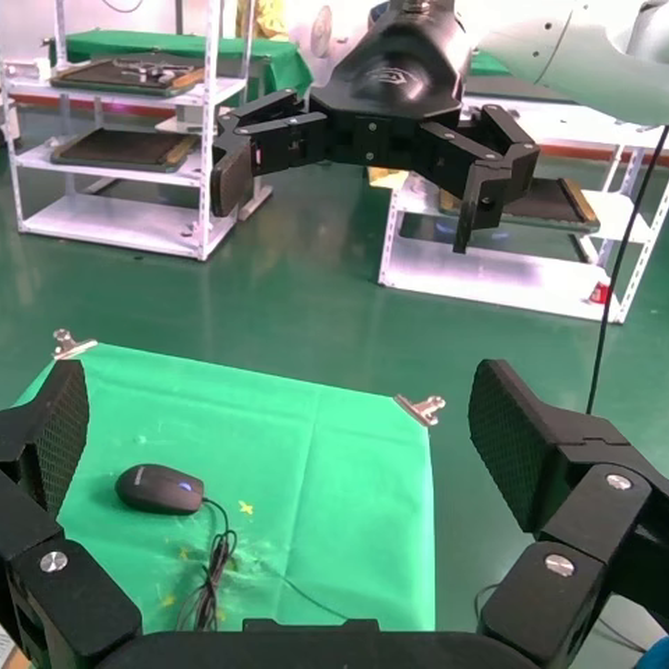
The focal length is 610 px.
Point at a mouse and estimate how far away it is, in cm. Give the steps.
Pixel: (155, 488)
Endpoints: (116, 489), (202, 489)
Size in the image = 202 - 116 = 86 px
Real size ~ 9.7 cm
Distance = focal length * real size / size in the image = 610 * 9.7 / 86 = 68.8 cm
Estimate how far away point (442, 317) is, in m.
2.445
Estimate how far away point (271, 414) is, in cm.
83.3
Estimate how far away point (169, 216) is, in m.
3.083
